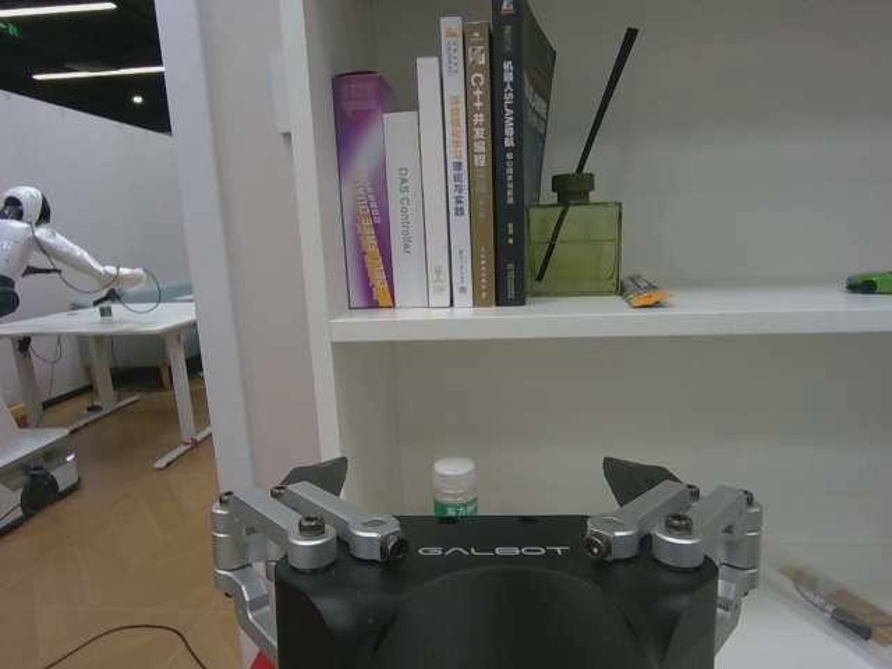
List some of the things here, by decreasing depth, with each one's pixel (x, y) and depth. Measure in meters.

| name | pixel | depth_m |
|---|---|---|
| white table | [169, 321] | 2.955 |
| white humanoid robot | [38, 467] | 2.369 |
| clear plastic package | [862, 622] | 0.542 |
| green glass diffuser bottle | [587, 252] | 0.527 |
| white capped bottle | [453, 478] | 0.491 |
| white book | [400, 130] | 0.469 |
| purple book | [361, 99] | 0.468 |
| white book | [428, 71] | 0.450 |
| white book | [452, 57] | 0.448 |
| black book | [523, 59] | 0.445 |
| brown book | [477, 34] | 0.443 |

